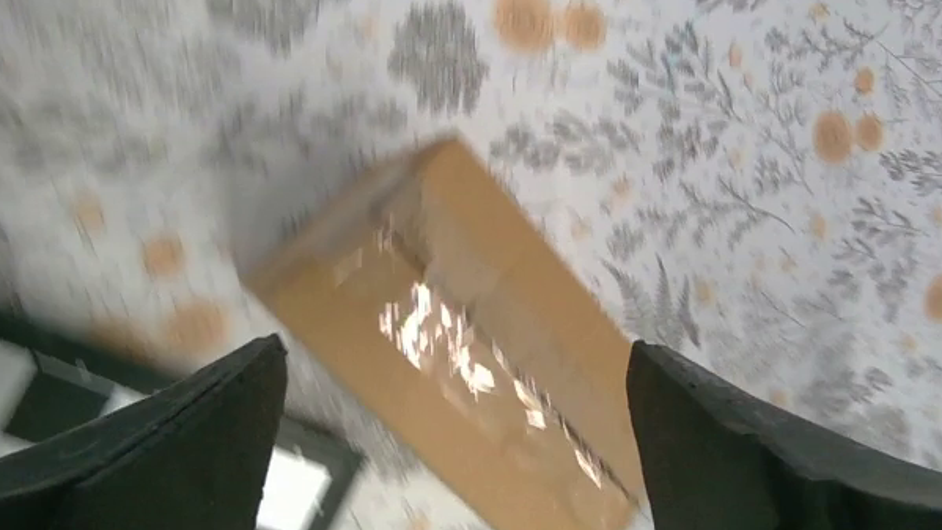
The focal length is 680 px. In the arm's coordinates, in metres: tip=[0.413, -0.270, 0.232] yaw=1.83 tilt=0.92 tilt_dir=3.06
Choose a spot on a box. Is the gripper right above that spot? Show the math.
Box: at (422, 290)
Where the gripper would land: (351, 321)
Gap right in the picture ≈ 0.025 m
Gap up in the picture ≈ 0.011 m
Picture right, in the arm's axes = (cos(yaw), sin(yaw)) = (cos(1.83), sin(1.83)) = (-0.256, 0.967)
Picture up, in the arm's axes = (-sin(yaw), cos(yaw)) = (-0.967, -0.256)
Move = gap right · picture right + gap up · picture up = 0.025 · (-0.256, 0.967) + 0.011 · (-0.967, -0.256) = (-0.017, 0.021) m
New position = tip + move = (0.413, -0.270) + (-0.017, 0.021) = (0.396, -0.249) m
Length of the move = √((-0.017)² + 0.021²) = 0.027 m
Lined up (within 0.02 m)? 0.027 ≥ 0.02, so no
